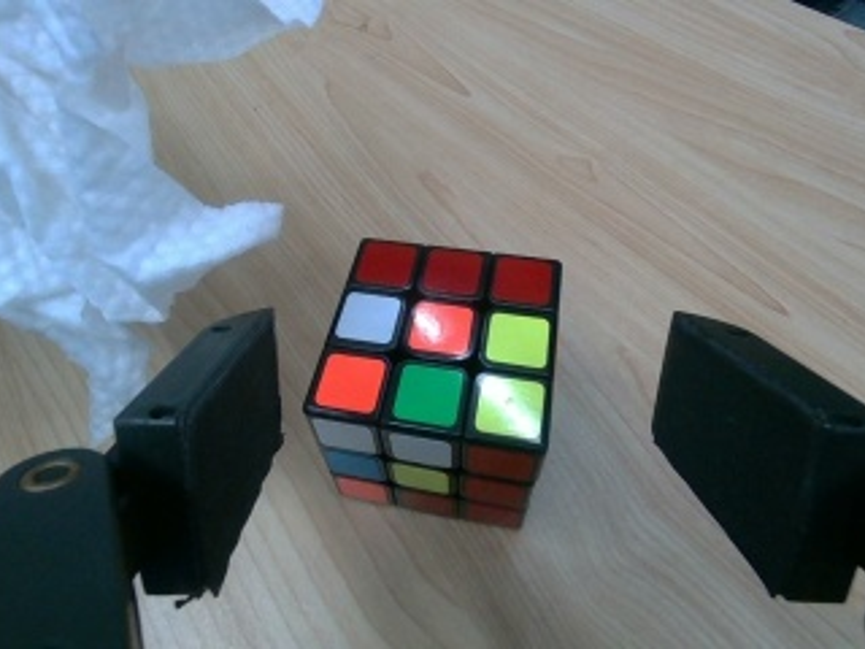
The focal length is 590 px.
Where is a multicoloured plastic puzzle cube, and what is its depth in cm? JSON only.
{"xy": [428, 401], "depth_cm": 13.3}
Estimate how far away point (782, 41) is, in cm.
30.8
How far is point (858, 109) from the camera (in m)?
0.272
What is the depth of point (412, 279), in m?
0.154
